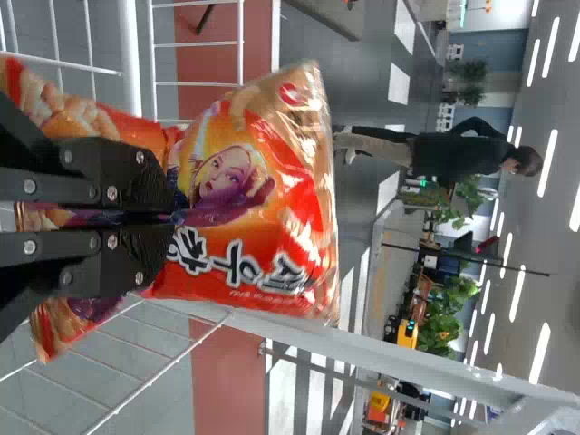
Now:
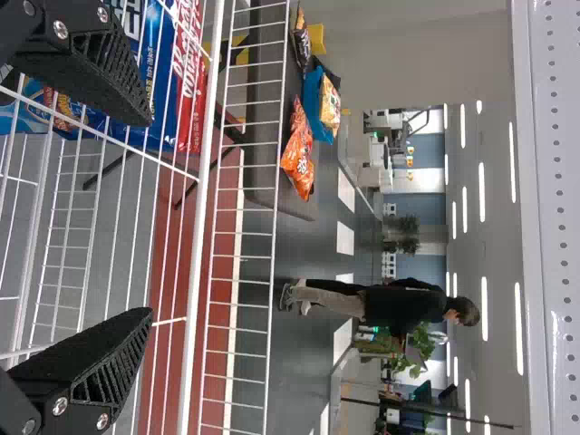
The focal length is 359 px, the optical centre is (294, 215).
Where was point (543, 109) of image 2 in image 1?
out of view
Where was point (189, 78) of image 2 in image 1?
out of view
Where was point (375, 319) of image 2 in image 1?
[423, 167]
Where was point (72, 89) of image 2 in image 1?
moved
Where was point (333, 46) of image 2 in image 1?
out of view
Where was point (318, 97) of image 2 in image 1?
out of view
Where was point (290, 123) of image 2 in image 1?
out of view
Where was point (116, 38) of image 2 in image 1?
moved
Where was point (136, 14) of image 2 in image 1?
out of view
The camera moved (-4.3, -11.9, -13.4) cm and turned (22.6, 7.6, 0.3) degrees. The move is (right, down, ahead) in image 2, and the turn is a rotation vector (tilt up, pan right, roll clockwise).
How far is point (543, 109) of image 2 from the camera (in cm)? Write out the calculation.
In image 1: out of view, so can't triangulate
Depth ≈ 33.0 cm
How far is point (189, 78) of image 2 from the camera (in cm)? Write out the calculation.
In image 1: out of view, so can't triangulate
Depth ≈ 43.4 cm
